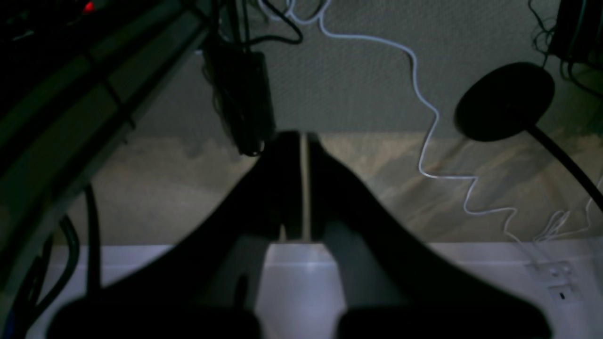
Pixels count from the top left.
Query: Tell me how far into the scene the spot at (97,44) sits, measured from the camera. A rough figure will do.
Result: ~19 centimetres.
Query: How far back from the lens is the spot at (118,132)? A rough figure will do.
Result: ~19 centimetres.
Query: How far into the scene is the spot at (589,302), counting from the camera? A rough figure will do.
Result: ~113 centimetres.
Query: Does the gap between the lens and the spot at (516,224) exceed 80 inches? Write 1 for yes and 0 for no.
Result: 0
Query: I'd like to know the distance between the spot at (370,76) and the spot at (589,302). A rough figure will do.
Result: ~148 centimetres.
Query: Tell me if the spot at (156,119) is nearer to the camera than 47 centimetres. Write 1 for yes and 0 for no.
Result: 0
